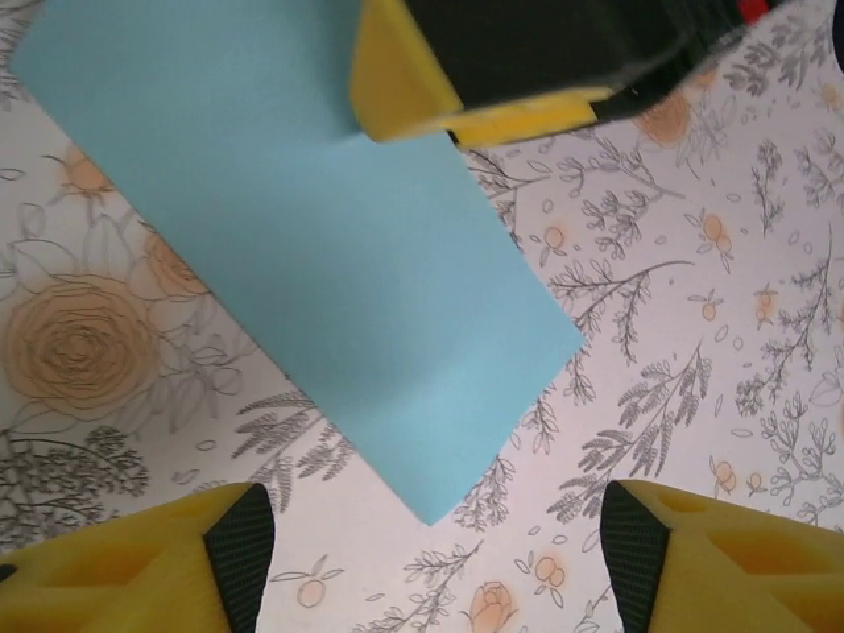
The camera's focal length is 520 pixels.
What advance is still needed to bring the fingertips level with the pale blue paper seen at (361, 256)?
4.0 inches
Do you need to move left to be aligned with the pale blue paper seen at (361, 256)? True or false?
true
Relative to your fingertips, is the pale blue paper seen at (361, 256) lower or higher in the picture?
higher
